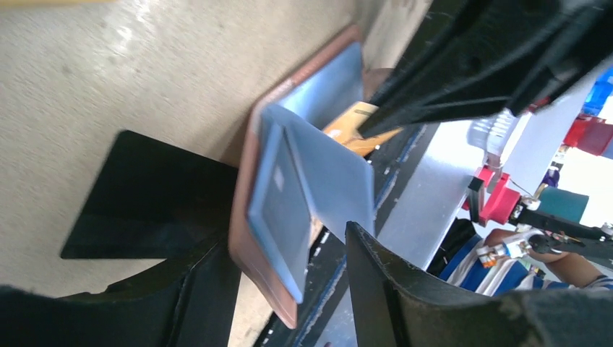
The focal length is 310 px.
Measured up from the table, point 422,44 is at 5.4 centimetres.
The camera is 11.8 centimetres above the table.
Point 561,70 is 10.7 centimetres above the table.
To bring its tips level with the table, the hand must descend 3.9 centimetres.
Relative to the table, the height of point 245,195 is 2.9 centimetres.
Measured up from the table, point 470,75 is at 8.0 centimetres.
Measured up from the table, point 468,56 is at 7.7 centimetres.
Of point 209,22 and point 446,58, point 209,22 is lower.
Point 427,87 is 6.2 centimetres above the table.
